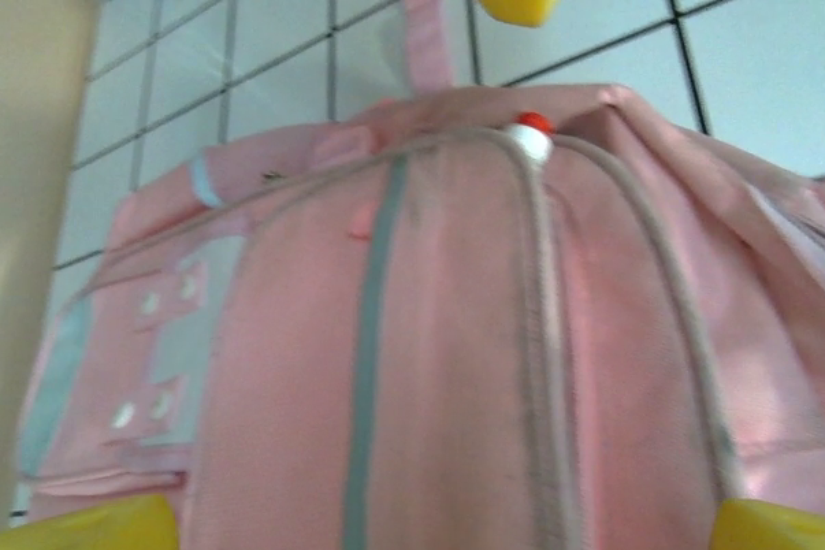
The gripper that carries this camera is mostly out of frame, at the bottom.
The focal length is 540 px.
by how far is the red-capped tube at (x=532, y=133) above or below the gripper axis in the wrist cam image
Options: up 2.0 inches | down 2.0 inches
up 2.0 inches

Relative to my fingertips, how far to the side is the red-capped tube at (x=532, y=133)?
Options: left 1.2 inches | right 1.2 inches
right 1.2 inches

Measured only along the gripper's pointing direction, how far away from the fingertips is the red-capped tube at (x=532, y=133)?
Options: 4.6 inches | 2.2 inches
4.6 inches

